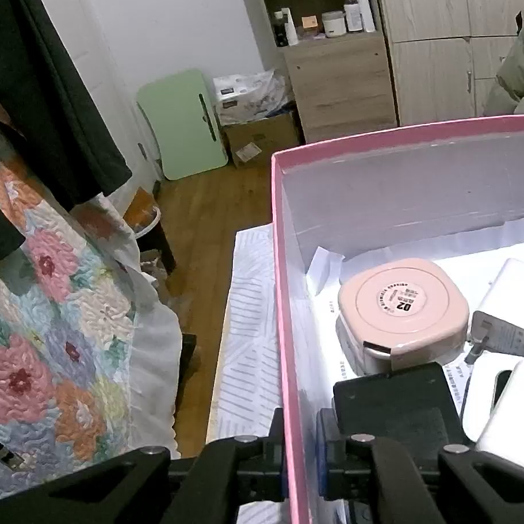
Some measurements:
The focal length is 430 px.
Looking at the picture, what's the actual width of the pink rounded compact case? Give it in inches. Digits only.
2.9
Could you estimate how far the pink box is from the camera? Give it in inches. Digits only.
10.2
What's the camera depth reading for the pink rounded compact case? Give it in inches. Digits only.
9.3
